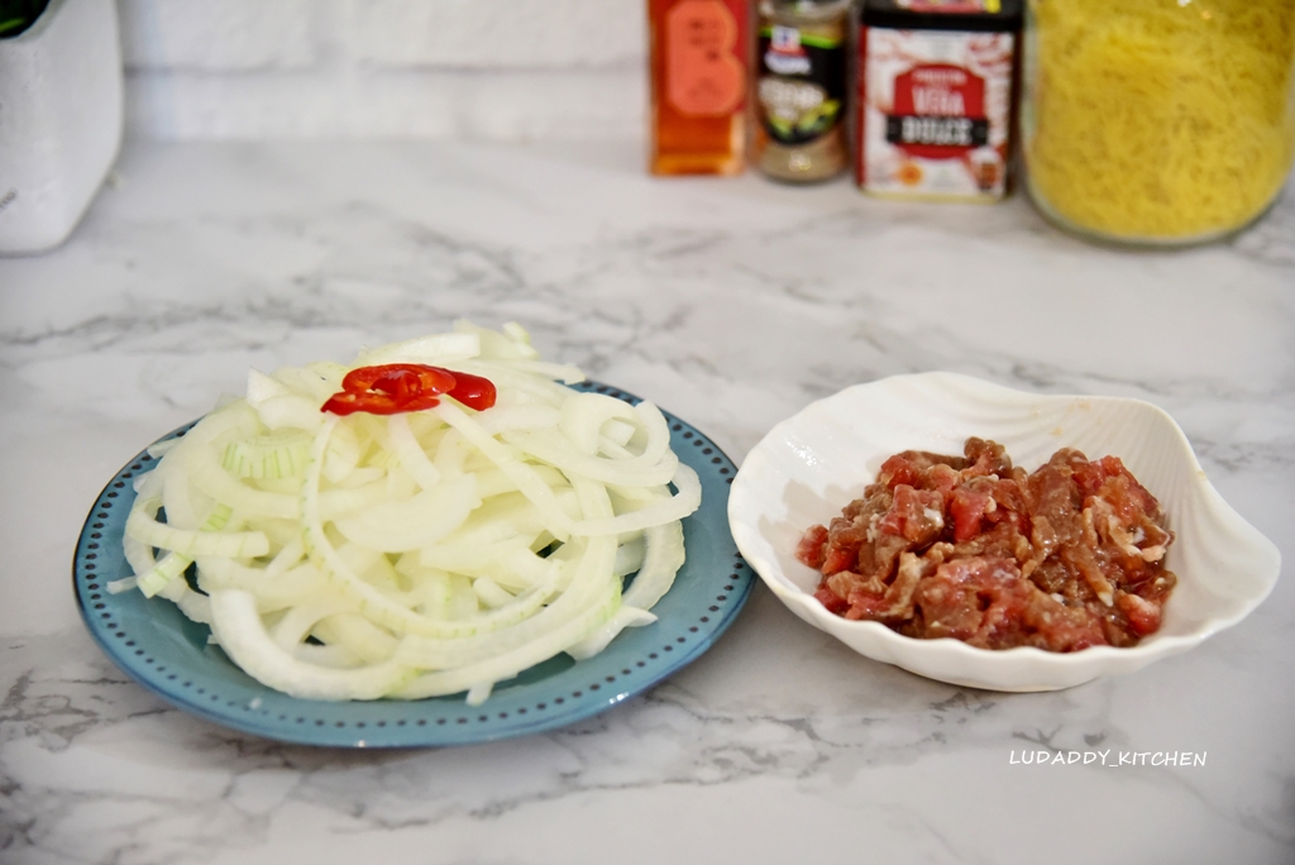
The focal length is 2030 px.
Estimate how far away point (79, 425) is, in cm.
74.6
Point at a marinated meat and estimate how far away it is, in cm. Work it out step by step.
Pixel: (999, 552)
Edges: (799, 544), (1162, 557)
Size in pixels = sqrt((1162 - 799)**2 + (557 - 544)**2) = 363 px
True size ~ 10.7 cm
Distance from the camera = focal length * true size / size in pixels = 2030 * 10.7 / 363 = 59.8 cm
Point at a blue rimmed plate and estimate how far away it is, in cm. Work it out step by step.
Pixel: (435, 718)
Edges: (109, 656), (736, 615)
Size in pixels = sqrt((736 - 109)**2 + (656 - 615)**2) = 628 px
True size ~ 17.9 cm
Distance from the camera = focal length * true size / size in pixels = 2030 * 17.9 / 628 = 57.9 cm
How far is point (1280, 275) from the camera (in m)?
0.841
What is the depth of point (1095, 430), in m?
0.662
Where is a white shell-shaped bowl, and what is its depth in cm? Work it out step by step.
Pixel: (1028, 435)
Edges: (741, 474), (1277, 559)
Size in pixels = sqrt((1277 - 741)**2 + (559 - 474)**2) = 543 px
True size ~ 17.2 cm
Distance from the camera = focal length * true size / size in pixels = 2030 * 17.2 / 543 = 64.3 cm
